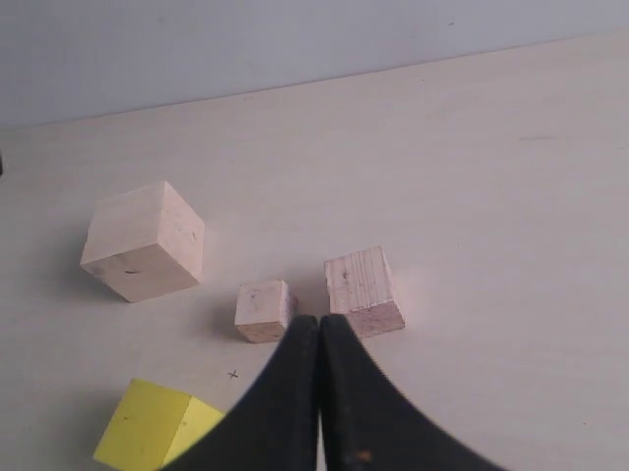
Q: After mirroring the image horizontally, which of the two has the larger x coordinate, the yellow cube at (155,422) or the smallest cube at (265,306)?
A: The yellow cube.
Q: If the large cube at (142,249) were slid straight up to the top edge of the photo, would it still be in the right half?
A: No.
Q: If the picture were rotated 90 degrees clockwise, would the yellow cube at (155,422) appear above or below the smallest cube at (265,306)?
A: Above.
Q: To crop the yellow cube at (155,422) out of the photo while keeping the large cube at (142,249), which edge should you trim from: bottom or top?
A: Bottom.
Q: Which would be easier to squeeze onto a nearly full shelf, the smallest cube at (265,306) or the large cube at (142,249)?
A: The smallest cube.
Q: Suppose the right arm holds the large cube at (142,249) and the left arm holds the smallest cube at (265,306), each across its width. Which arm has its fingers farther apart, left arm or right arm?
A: Right arm.
